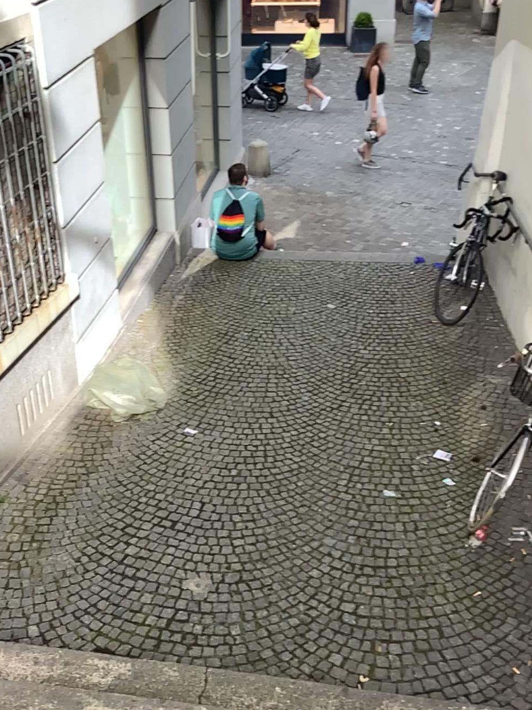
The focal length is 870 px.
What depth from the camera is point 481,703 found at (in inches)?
139

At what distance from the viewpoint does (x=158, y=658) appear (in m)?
3.72

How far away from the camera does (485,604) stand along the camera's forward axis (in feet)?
13.6

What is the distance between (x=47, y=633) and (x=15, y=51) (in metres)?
2.94

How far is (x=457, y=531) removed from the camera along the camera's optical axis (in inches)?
183

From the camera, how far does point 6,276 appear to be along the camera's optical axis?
4.61 meters

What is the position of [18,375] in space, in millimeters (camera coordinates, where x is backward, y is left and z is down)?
(-4874, 1401, 116)

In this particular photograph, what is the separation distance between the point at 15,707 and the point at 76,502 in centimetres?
177

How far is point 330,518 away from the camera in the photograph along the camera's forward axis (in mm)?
4720

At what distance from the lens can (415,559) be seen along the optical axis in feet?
14.5

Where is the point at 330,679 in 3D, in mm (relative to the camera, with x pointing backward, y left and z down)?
(-3609, -269, 1358)

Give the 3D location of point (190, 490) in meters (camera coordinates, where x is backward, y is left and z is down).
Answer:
(-4.91, 0.43, 0.77)

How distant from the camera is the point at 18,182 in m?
4.64

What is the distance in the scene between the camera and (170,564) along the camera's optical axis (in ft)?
14.3
